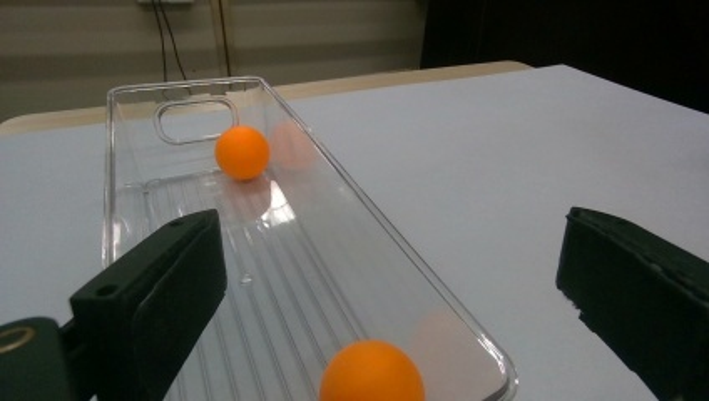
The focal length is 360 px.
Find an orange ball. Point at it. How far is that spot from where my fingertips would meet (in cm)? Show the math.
Where the fingertips would meet: pixel (385, 224), depth ~ 11.4 cm
Orange ball: pixel (243, 152), depth ~ 26.3 cm
Ahead = object depth - fingertip depth = 26.3 - 11.4 = 14.9 cm
Right of the fingertips ~ -9.0 cm
Down from the fingertips ~ -4.2 cm
Straight-line distance = sqrt(ahead**2 + right**2 + down**2) = sqrt(14.9**2 + (-9.0)**2 + (-4.2)**2) = 17.9 cm
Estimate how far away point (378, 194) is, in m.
0.287
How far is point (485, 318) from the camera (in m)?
0.203
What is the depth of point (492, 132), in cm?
39.3
